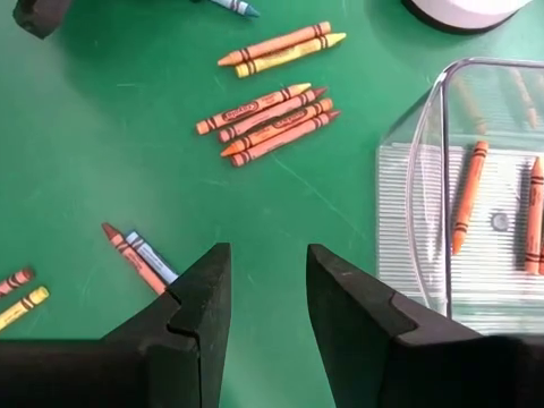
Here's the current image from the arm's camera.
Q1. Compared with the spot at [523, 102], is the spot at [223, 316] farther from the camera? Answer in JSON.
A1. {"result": false}

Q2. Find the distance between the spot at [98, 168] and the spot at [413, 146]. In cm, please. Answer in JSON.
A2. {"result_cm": 20.4}

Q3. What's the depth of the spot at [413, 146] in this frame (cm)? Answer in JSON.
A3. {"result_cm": 19.5}

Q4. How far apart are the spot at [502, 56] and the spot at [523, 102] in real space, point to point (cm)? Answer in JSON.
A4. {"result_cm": 4.2}

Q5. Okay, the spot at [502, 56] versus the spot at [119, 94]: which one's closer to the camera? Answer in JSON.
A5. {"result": "spot at [119, 94]"}

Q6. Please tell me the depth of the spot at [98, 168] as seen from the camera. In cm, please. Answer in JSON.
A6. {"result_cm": 25.3}

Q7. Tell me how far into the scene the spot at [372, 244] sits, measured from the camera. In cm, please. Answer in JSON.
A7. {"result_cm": 28.4}

